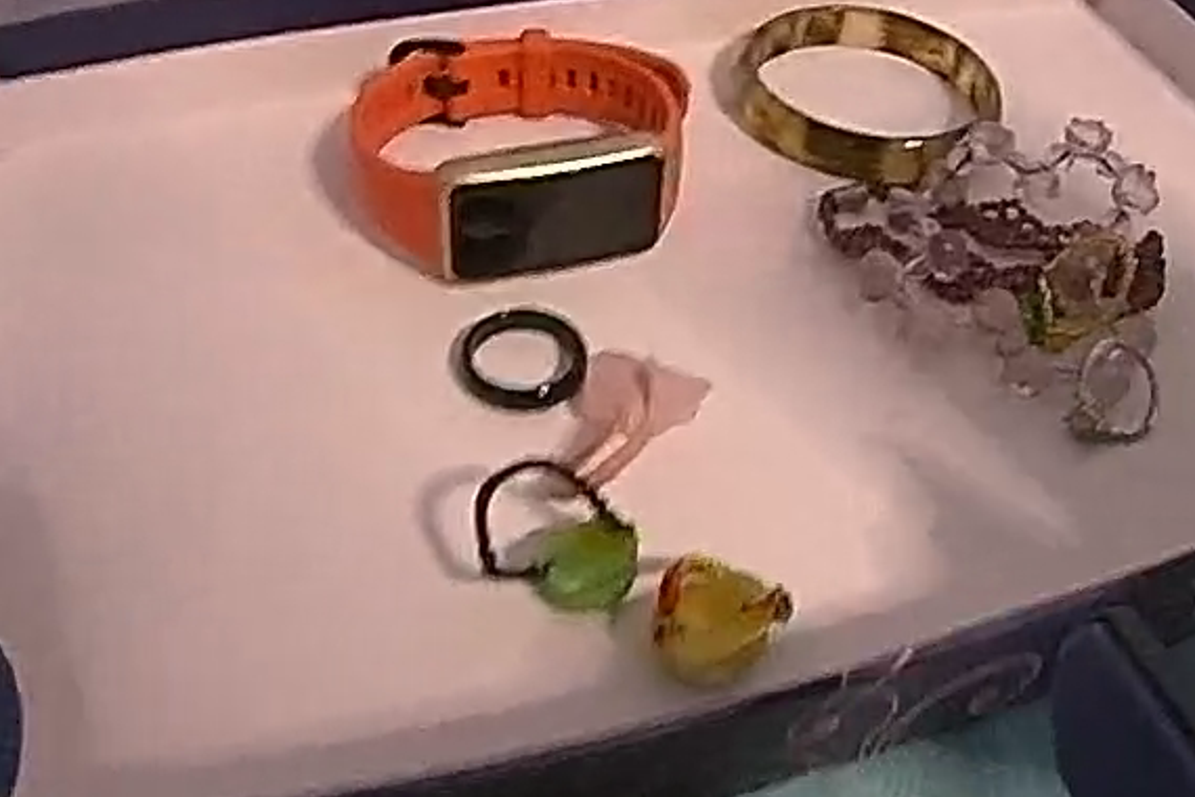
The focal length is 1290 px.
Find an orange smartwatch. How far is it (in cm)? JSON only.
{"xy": [596, 196], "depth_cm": 23.7}
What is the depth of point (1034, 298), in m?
0.231
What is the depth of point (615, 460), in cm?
19.4
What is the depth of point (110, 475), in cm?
20.5
